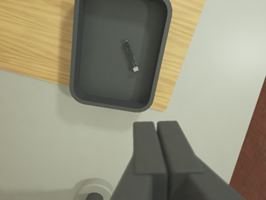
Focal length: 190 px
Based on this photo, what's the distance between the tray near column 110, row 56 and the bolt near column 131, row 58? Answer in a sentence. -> The distance from the tray near column 110, row 56 to the bolt near column 131, row 58 is 1.7 inches.
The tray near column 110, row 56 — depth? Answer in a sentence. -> The distance from the camera to the tray near column 110, row 56 is 14.4 inches.
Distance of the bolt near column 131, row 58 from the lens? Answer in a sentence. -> From the lens, the bolt near column 131, row 58 is about 14.0 inches away.
